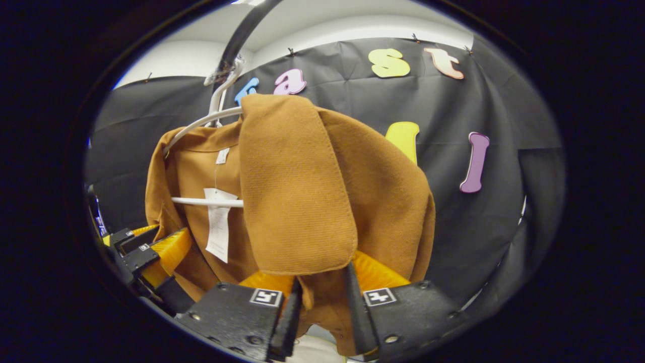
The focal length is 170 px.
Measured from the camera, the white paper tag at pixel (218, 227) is 14.1 centimetres away.
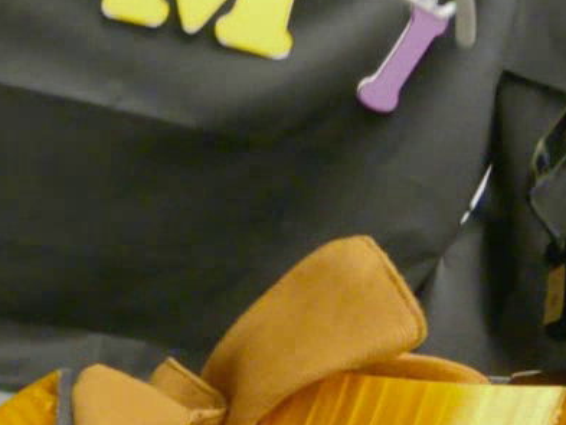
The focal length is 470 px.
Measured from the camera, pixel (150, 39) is 64.3 centimetres away.
